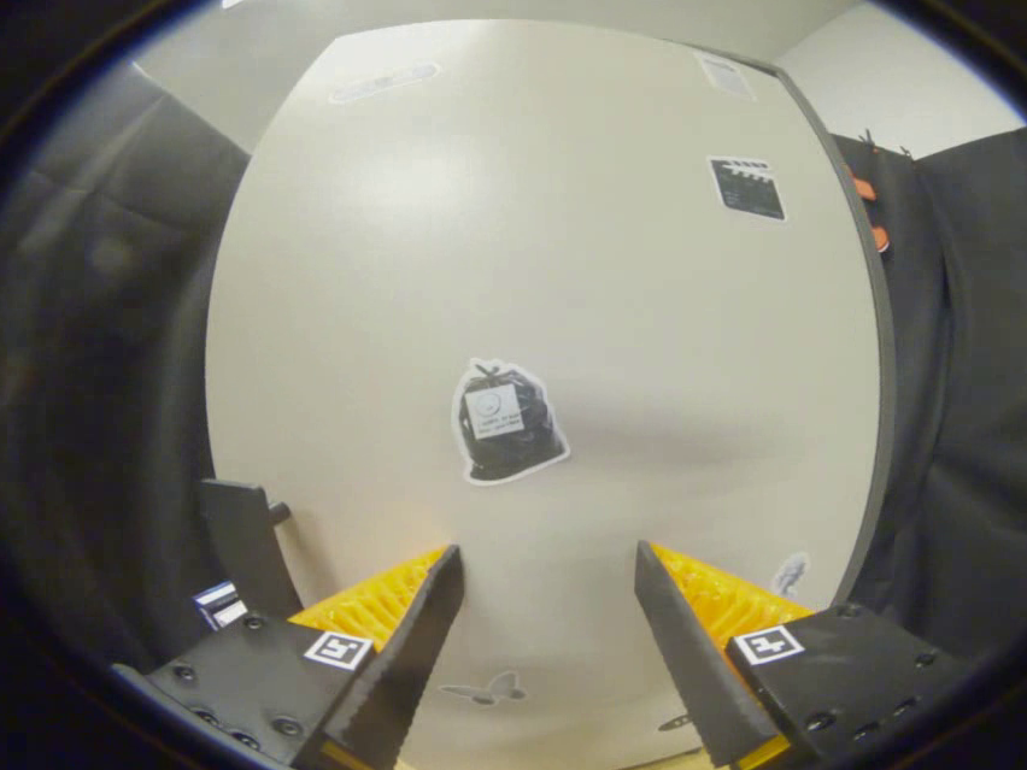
Query: How wide is the black bag sticker @ (x=512, y=440) from the gripper's point of view in metres?
Result: 0.039m
